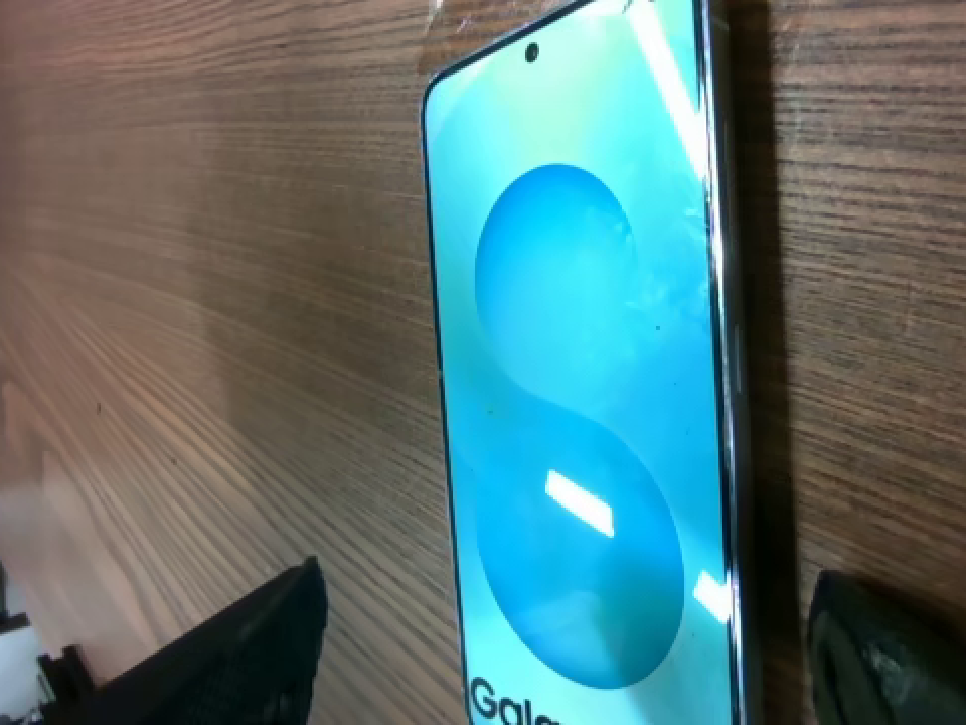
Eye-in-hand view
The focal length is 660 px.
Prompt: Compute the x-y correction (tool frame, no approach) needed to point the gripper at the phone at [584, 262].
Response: 0.3 cm right, 4.0 cm up

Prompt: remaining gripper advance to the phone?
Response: approximately 3.5 cm

